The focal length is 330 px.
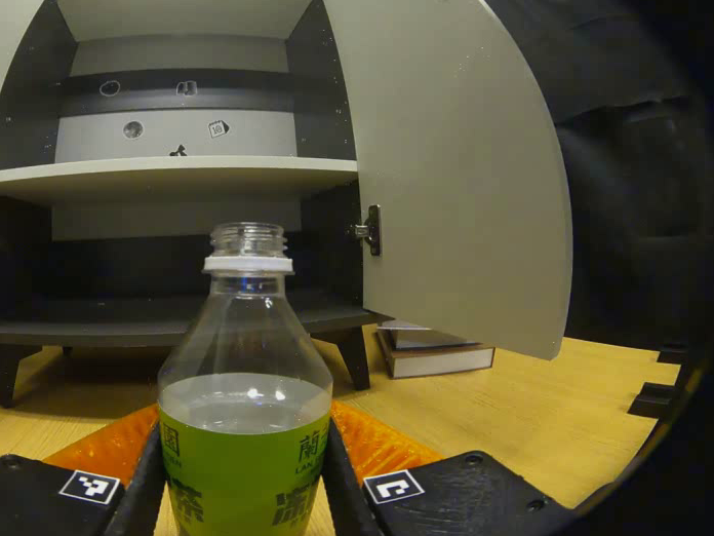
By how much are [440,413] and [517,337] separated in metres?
0.222

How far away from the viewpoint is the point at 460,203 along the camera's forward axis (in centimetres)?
26.1

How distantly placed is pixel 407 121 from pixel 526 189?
15.2 centimetres

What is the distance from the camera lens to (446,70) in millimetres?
232

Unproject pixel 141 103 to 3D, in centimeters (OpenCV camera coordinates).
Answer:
(-36.9, -35.2, 44.2)

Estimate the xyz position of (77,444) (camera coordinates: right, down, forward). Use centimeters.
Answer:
(-9.0, 7.5, 6.9)

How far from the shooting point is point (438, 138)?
266 millimetres

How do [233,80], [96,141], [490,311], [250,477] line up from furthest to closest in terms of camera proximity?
[233,80]
[96,141]
[490,311]
[250,477]

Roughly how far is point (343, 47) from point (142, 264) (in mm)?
509

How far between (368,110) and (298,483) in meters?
0.387

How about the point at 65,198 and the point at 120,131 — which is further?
the point at 120,131

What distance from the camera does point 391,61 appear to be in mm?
289

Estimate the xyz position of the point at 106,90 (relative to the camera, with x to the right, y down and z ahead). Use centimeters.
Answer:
(-43.2, -38.7, 40.0)

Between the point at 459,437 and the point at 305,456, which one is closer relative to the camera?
the point at 305,456

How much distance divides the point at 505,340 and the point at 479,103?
0.199 m

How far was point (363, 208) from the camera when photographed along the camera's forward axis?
1.276 ft

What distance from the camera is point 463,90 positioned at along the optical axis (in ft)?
0.739

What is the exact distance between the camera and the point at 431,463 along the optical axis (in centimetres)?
8.3

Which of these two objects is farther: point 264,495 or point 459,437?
point 459,437

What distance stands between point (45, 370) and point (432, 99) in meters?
0.661

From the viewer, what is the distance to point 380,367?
0.521 meters

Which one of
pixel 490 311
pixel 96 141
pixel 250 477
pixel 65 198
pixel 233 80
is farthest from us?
pixel 233 80

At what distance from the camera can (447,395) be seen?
1.400 feet
